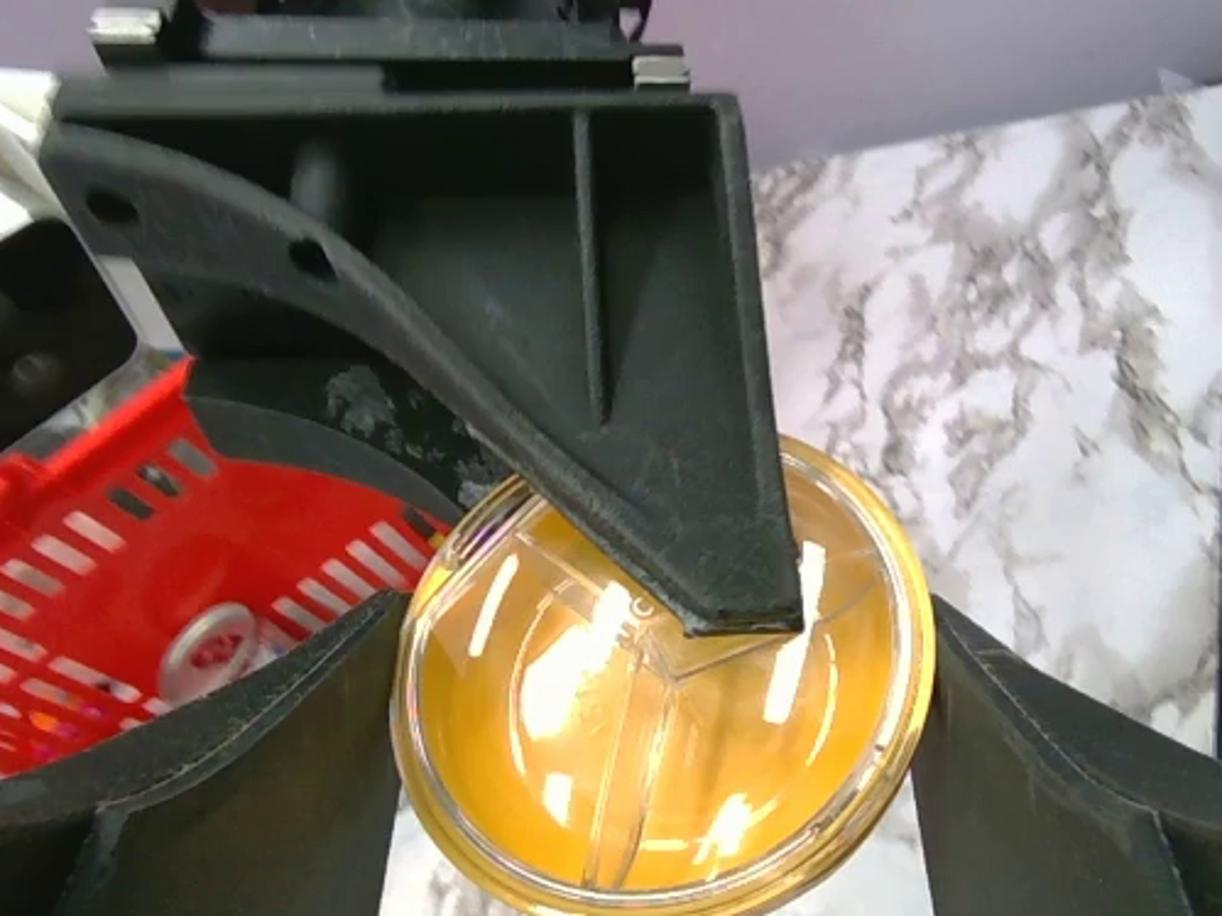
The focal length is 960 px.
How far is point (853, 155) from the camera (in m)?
0.709
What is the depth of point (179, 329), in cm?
17.4
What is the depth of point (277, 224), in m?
0.133
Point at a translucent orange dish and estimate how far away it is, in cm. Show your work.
Location: (635, 780)
Endpoints: (394, 737), (932, 660)
Span in the image = sqrt((932 - 394)^2 + (737 - 660)^2) = 543 px
Physical span ≈ 7.1 cm
Depth = focal length * physical span / span in the image = 960 * 7.1 / 543 = 12.6 cm
